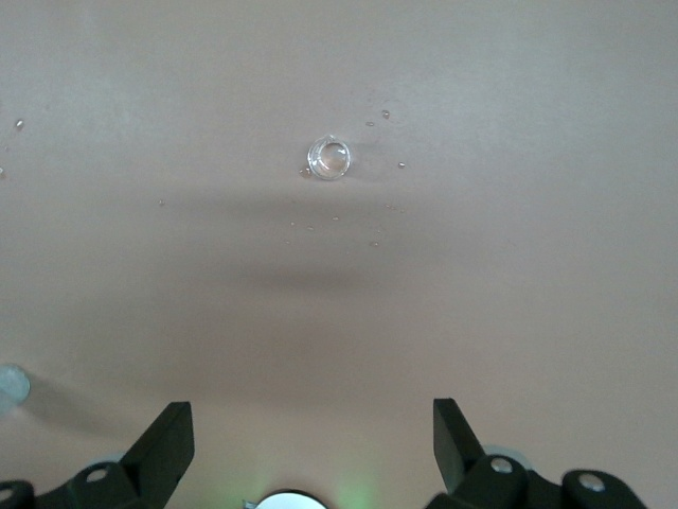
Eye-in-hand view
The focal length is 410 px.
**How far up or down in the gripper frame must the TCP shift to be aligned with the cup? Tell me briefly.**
Looks like 144 mm up.

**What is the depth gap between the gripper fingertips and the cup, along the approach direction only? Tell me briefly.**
Still 404 mm.

